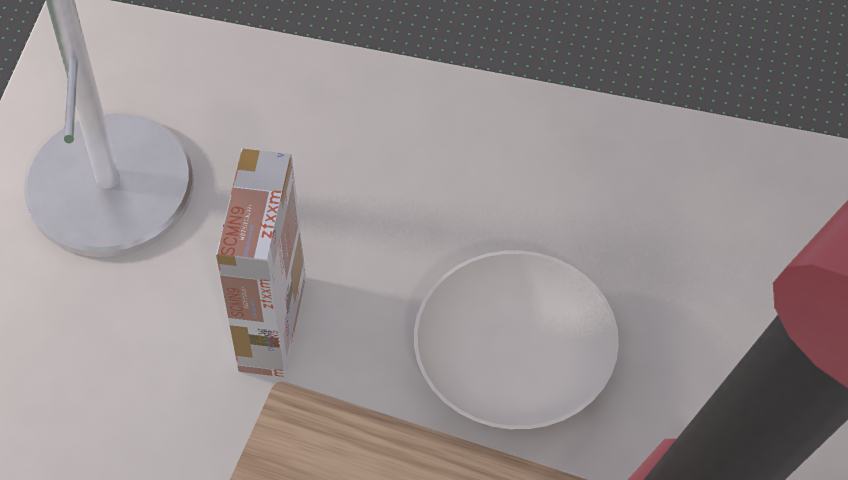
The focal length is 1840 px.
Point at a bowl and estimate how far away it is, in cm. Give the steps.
Position in the image: (516, 339)
Opposite edges: (414, 340), (618, 340)
Apparent span = 618 − 414 = 204 px
Real span ≈ 15.7 cm
Distance from the camera = focal length × real span / apparent span = 1840 × 15.7 / 204 = 141.6 cm
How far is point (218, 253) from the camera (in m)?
1.298
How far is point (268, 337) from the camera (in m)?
1.390
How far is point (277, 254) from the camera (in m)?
1.334
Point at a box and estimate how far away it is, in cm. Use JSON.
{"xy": [262, 262], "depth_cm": 129.7}
